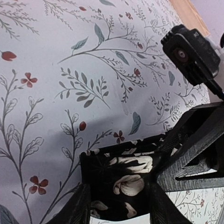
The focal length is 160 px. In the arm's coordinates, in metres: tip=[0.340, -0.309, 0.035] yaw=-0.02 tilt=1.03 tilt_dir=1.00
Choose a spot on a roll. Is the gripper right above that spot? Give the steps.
Roll: pixel (121, 179)
Where the gripper would land: (120, 190)
Error right in the picture ≈ -0.005 m
Error up in the picture ≈ 0.008 m
Picture right, in the arm's axes = (cos(yaw), sin(yaw)) = (cos(-0.02), sin(-0.02)) = (1.000, -0.020)
Picture up, in the arm's axes = (-sin(yaw), cos(yaw)) = (0.020, 1.000)
Move = error right × picture right + error up × picture up = -0.005 × (1.000, -0.020) + 0.008 × (0.020, 1.000) = (-0.005, 0.008) m
New position = tip + move = (0.340, -0.309) + (-0.005, 0.008) = (0.335, -0.301) m
Length of the move = √((-0.005)² + 0.008²) = 0.009 m
Lined up (within 0.02 m)? 0.009 < 0.02, so yes
